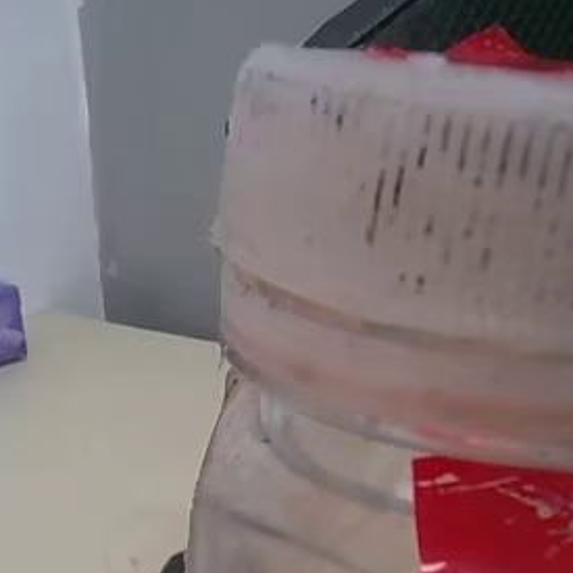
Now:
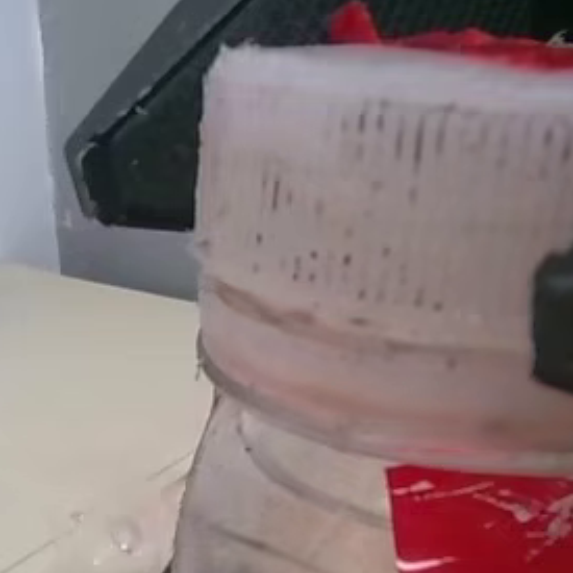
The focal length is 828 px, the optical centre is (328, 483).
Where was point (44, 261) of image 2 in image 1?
[90, 309]
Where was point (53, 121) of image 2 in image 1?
[97, 177]
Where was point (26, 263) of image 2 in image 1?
[73, 312]
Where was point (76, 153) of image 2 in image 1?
moved
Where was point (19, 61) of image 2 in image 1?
[66, 121]
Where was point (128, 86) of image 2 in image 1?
moved
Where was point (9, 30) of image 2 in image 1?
[57, 92]
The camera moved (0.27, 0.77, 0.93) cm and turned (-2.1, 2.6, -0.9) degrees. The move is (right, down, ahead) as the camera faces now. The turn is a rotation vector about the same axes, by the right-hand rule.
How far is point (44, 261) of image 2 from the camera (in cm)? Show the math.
In image 1: (90, 309)
Lens distortion: small
With the camera's turn undone = (90, 309) rotated by (2.1, -2.6, 0.9) degrees = (50, 270)
Parallax in y = 270 - 261 = 9 px, too small to triangulate
Depth ≈ 82.4 cm
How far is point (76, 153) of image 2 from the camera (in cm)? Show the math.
In image 1: it moved, so can't triangulate
Depth ≈ 6.4 cm
